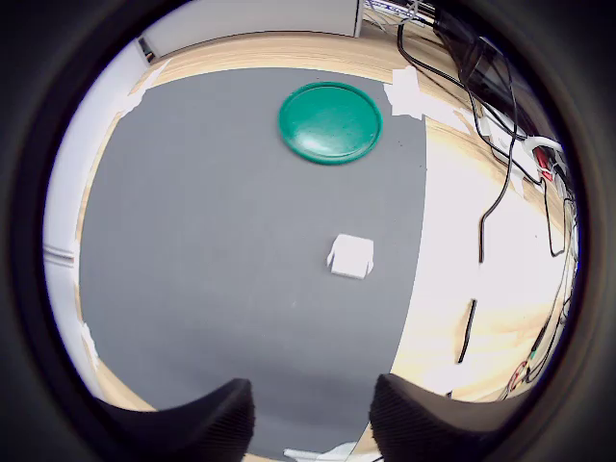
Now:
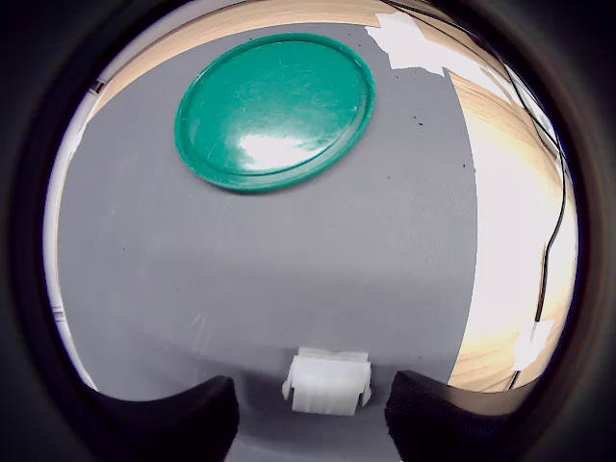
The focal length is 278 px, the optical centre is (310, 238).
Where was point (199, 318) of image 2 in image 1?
[280, 222]
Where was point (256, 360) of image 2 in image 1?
[311, 246]
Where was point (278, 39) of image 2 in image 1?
[334, 85]
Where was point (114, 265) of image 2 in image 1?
[207, 194]
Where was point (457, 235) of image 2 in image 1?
[413, 197]
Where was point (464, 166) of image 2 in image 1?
[420, 166]
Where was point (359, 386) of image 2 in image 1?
[366, 258]
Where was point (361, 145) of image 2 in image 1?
[371, 152]
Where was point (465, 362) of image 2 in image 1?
[423, 268]
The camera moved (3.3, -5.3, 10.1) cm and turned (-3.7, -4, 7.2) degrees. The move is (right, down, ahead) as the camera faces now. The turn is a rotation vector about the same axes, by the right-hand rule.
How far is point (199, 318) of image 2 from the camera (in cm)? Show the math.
Same point in image 1: (280, 222)
Lens distortion: too large to triangulate
Depth by eye ≈ 9.3 cm
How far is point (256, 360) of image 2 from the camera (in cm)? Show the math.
Same point in image 1: (311, 246)
Lens distortion: too large to triangulate
Depth by eye ≈ 8.9 cm
